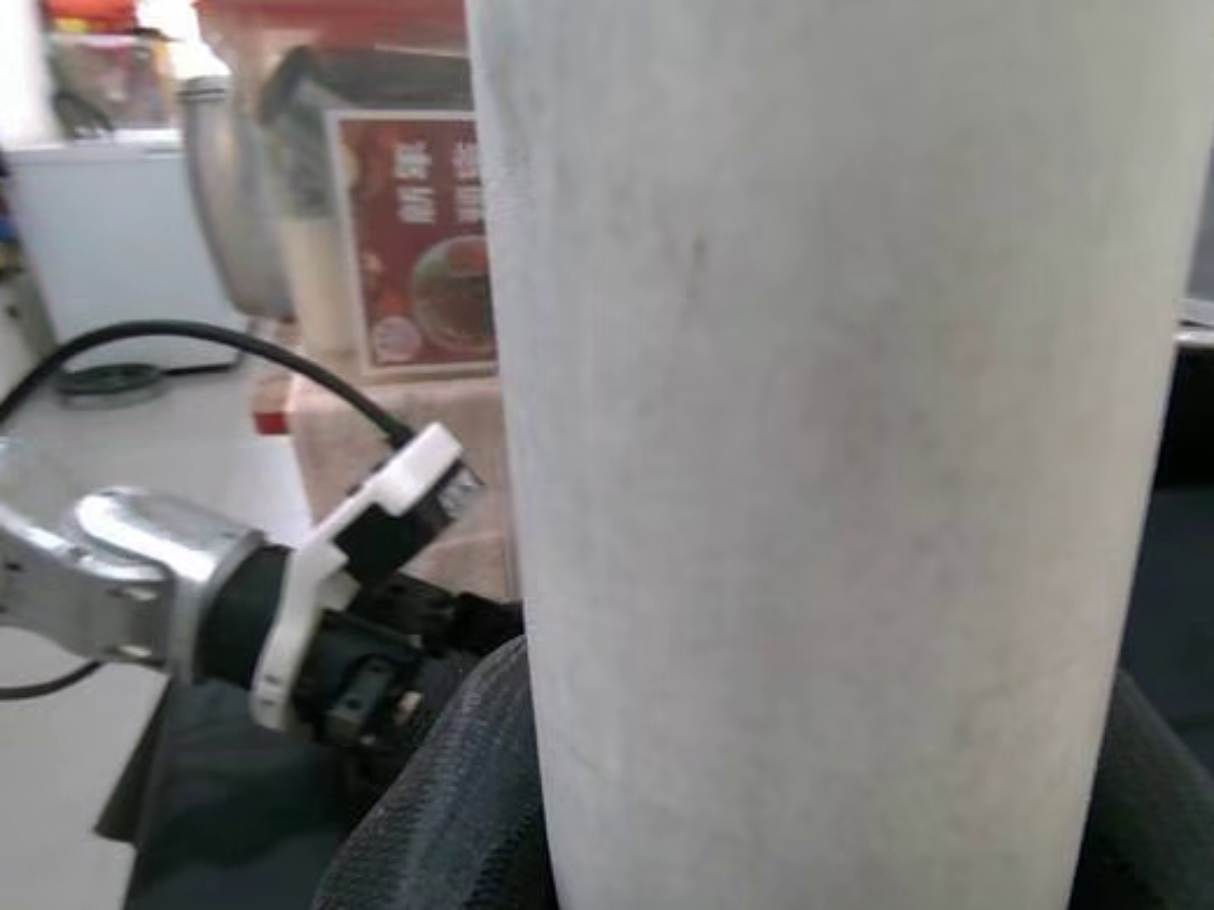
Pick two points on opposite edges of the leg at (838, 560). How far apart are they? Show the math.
Physical span ≈ 3.7 cm
Edges: (519, 560), (1135, 560)
Apparent span = 1135 - 519 = 616 px
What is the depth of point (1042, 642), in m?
0.053
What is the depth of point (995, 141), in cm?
4.5
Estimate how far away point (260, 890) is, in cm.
26.8
